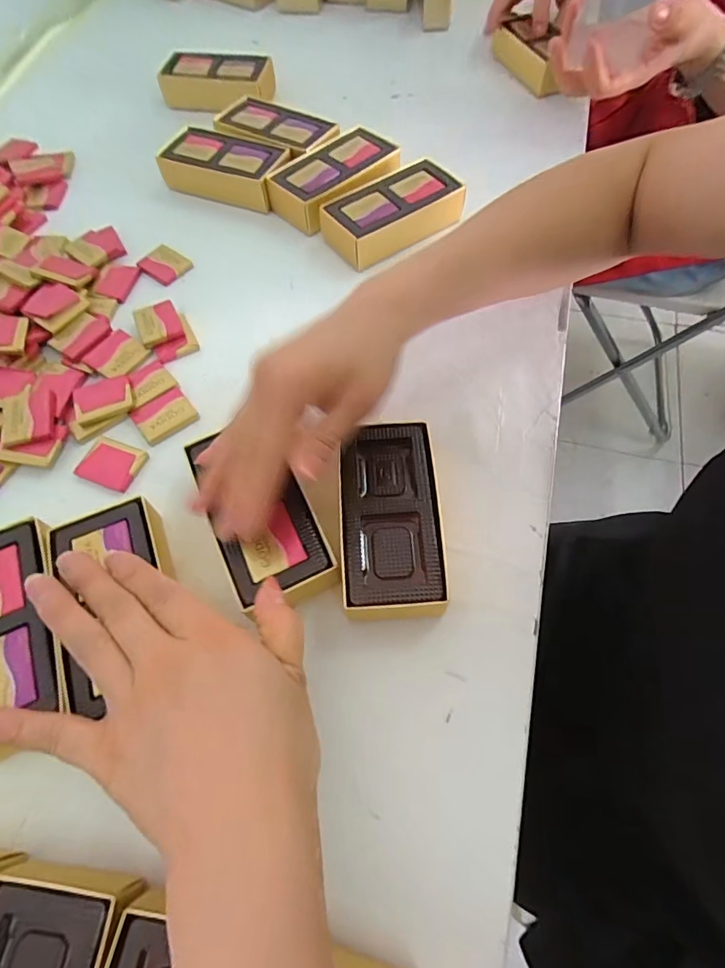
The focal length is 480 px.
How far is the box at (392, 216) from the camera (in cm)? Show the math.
Edge pixels: (328, 245), (462, 182)
Real size ≈ 12.9 cm
Size in pixels = √((462 − 328)² + (245 − 182)²) = 148 px
Depth = focal length × real size ÷ size in pixels = 480 × 12.9 ÷ 148 = 41.8 cm
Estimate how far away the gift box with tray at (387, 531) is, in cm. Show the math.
Edge pixels: (384, 424), (396, 616)
Real size ≈ 11.5 cm
Size in pixels = √((396 − 384)² + (616 − 424)²) = 192 px
Depth = focal length × real size ÷ size in pixels = 480 × 11.5 ÷ 192 = 28.8 cm
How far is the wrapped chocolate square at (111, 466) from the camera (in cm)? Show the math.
Edge pixels: (85, 454), (138, 474)
Real size ≈ 3.8 cm
Size in pixels = √((138 − 85)² + (474 − 454)²) = 57 px
Depth = focal length × real size ÷ size in pixels = 480 × 3.8 ÷ 57 = 32.0 cm
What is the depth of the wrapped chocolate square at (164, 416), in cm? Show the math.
Edge pixels: (139, 431), (190, 401)
Real size ≈ 4.2 cm
Size in pixels = √((190 − 139)² + (431 − 401)²) = 59 px
Depth = focal length × real size ÷ size in pixels = 480 × 4.2 ÷ 59 = 34.2 cm
